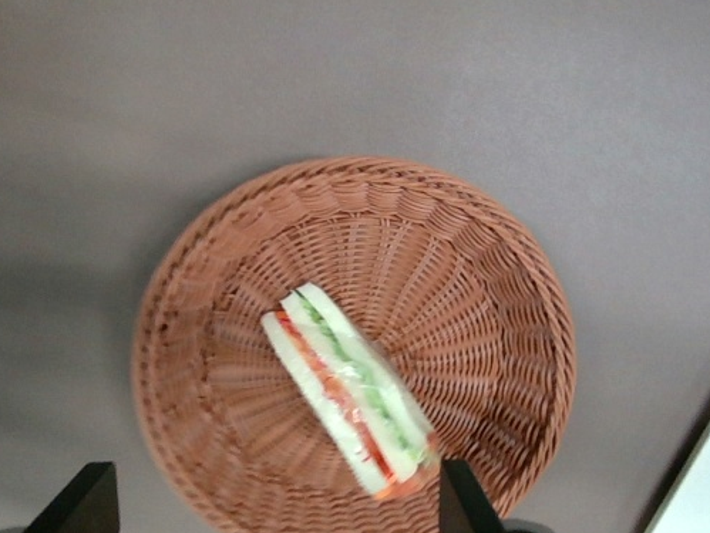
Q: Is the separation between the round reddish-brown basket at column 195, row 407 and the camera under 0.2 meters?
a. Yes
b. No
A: b
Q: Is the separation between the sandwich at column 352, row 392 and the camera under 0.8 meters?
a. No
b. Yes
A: b
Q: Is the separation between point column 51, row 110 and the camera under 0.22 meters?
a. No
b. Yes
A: a
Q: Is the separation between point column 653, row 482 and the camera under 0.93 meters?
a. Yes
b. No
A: a
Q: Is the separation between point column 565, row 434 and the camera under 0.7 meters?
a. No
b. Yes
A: b
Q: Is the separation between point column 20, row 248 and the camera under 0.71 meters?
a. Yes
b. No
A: a
